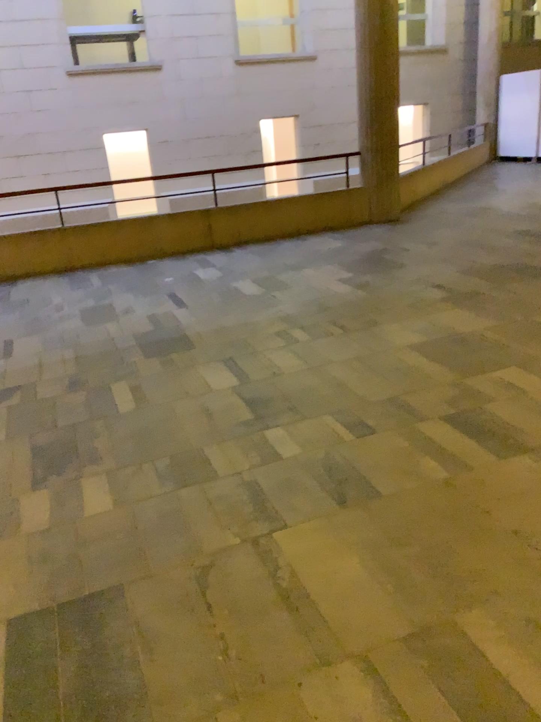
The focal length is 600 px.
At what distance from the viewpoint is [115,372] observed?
3.86m

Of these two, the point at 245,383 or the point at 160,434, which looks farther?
the point at 245,383

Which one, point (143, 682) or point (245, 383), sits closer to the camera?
point (143, 682)

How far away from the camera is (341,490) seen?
2.42 meters

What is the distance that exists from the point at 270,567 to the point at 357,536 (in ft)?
1.12

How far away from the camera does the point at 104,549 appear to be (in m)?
2.19

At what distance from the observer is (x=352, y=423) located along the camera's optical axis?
2943 mm

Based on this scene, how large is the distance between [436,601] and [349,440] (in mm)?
1040

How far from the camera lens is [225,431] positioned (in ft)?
9.77

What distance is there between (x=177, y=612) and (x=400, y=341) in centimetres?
255

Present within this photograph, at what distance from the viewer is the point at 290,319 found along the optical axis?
460cm

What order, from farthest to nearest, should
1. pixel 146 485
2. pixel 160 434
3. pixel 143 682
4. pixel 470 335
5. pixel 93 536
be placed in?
1. pixel 470 335
2. pixel 160 434
3. pixel 146 485
4. pixel 93 536
5. pixel 143 682

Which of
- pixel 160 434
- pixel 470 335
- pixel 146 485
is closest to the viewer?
pixel 146 485

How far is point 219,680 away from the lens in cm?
163

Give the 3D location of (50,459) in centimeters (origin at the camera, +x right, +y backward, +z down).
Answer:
(-104, -285, 51)

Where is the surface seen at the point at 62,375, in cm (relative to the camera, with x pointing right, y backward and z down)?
(-135, -388, 14)

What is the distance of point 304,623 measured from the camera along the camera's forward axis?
5.87 ft

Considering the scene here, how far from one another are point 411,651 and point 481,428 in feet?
4.47

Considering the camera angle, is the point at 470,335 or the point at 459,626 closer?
the point at 459,626

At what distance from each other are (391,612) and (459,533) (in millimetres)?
460

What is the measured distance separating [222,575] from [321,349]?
2129 millimetres

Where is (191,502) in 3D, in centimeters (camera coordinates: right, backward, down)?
(-32, -243, 60)

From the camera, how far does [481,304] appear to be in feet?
14.9
